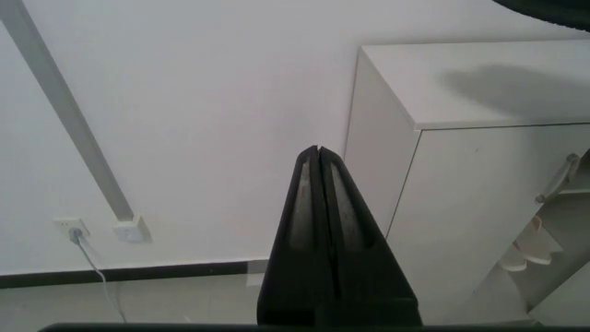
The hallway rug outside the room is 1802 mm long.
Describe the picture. A black gripper points toward a white wall with a plugged-in cable on the left and a white cabinet on the right.
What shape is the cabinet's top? The cabinet's top is flat and four-sided.
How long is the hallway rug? The hallway rug is 1802 mm long.
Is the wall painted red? No, the wall is white.
For this photo, is the spot at column 438, row 169 or the spot at column 173, row 242 closer to the camera? The spot at column 438, row 169 is in front.
Tell me the distance between the camera and the door handle at column 563, row 181. I need it in cm. Round it. The door handle at column 563, row 181 sits about 40 cm away.
